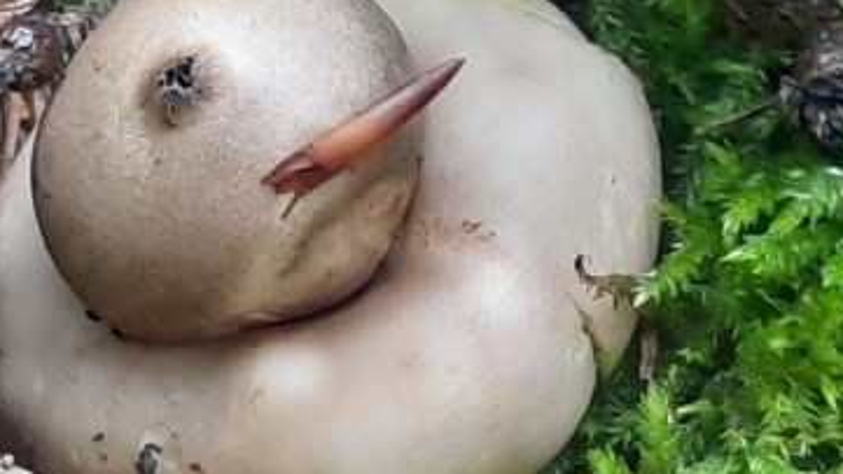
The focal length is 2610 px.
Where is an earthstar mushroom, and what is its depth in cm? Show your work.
Pixel: (332, 283)
Endpoints: (1, 386), (641, 96)
Size in pixels = √((641 − 1)² + (386 − 96)²) = 703 px
True size ≈ 5.9 cm
Depth = focal length × true size / size in pixels = 2610 × 5.9 / 703 = 21.9 cm
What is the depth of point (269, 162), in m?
0.212
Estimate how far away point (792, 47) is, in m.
0.236
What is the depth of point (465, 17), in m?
0.230
